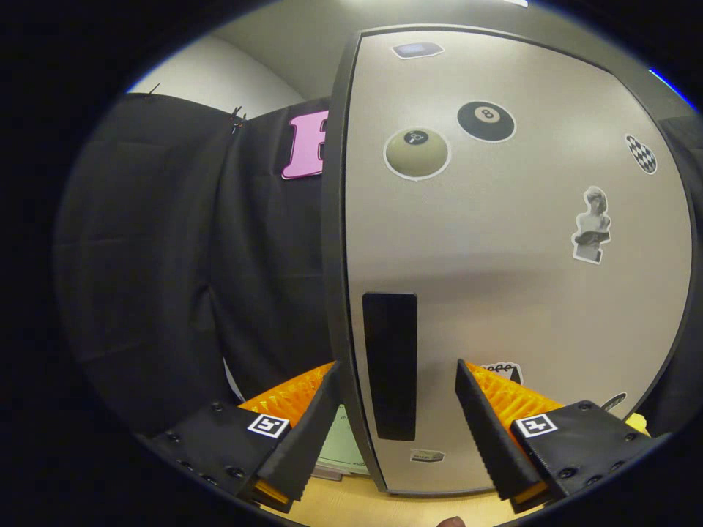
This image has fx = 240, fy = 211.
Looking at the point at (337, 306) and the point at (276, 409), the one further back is the point at (337, 306).
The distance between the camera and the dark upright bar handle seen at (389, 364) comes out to 161 millimetres.
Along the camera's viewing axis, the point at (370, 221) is 158 millimetres out.
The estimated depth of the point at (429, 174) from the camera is 141 millimetres.
